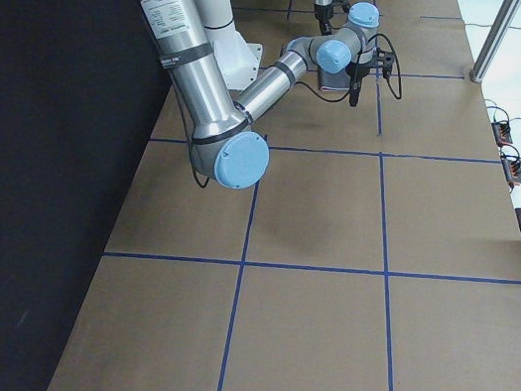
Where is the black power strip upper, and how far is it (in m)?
(501, 129), 1.380 m
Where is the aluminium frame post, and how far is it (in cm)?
(505, 24), 121.5 cm
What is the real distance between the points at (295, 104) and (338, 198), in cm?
42.8
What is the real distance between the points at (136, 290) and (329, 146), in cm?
72.0
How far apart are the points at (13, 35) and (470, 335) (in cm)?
123.8
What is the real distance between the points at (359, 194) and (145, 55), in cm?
95.3
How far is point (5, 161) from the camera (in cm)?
77.2
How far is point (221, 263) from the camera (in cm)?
102.3
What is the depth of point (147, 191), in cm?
115.3
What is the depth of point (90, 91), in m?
1.045
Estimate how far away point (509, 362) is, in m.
0.883
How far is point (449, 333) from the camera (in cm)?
92.2
